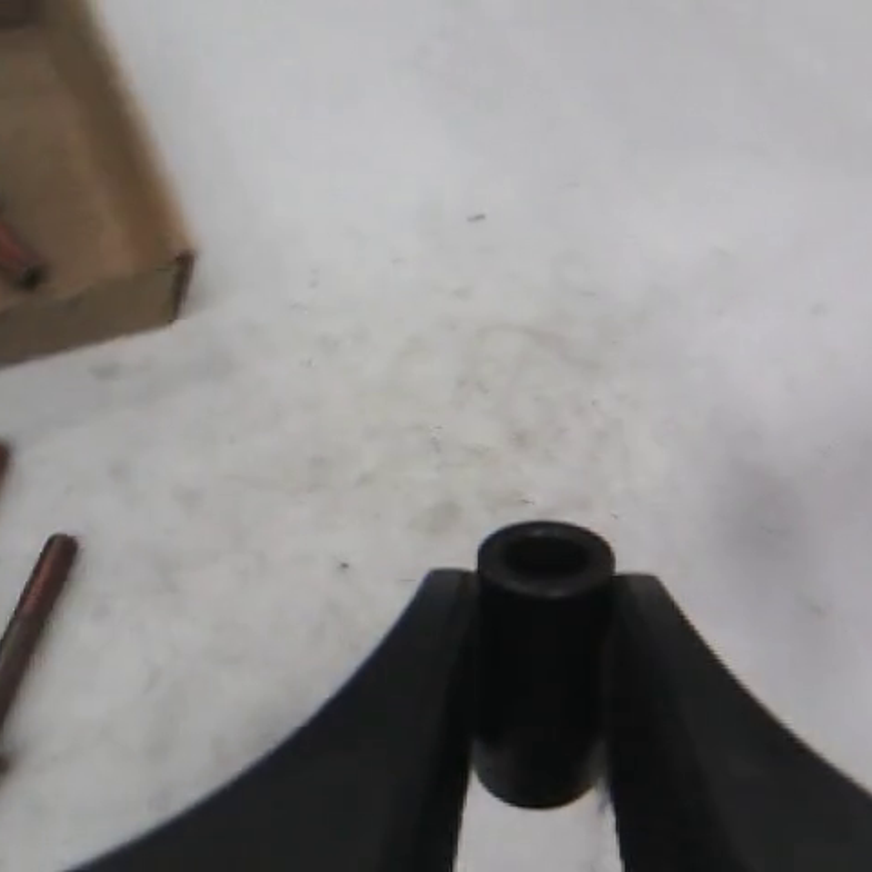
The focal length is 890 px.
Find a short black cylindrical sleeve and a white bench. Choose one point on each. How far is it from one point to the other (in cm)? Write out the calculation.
Short black cylindrical sleeve: at (542, 662), depth ≈ 10.6 cm
White bench: at (716, 309), depth ≈ 48.5 cm
Difference in the image plane ≈ 12.5 cm
Depth difference = 48.5 − 10.6 = 37.9 cm
Straight-line distance = √(difference in the image plane² + depth difference²) = √(12.5² + 37.9²) = 39.9 cm
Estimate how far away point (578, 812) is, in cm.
31.3
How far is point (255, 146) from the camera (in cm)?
42.8
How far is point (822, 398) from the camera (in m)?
0.477
